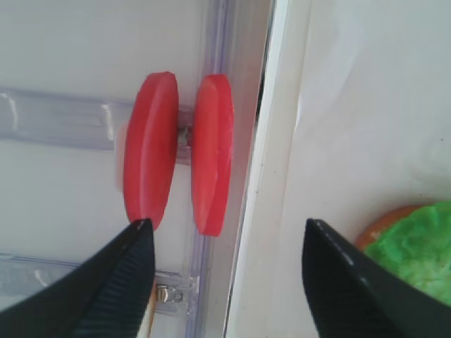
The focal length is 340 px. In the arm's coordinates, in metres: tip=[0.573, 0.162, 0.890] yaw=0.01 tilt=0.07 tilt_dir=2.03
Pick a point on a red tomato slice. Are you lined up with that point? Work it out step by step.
Red tomato slice: pixel (212, 151)
Spot straight below the gripper: (229, 203)
Offset right in the image ≈ -0.008 m
Offset up in the image ≈ 0.022 m
Image right, in the arm's axes = (cos(yaw), sin(yaw)) = (cos(0.01), sin(0.01)) = (1.000, 0.010)
Image up, in the arm's axes = (-sin(yaw), cos(yaw)) = (-0.010, 1.000)
Move = offset right * image right + offset up * image up = -0.008 * (1.000, 0.010) + 0.022 * (-0.010, 1.000) = (-0.008, 0.022) m
New position = tip + move = (0.573, 0.162) + (-0.008, 0.022) = (0.565, 0.184) m
Length of the move = sqrt((-0.008)^2 + 0.022^2) = 0.023 m
Lined up (within 0.02 m)? 0.023 >= 0.02, so no
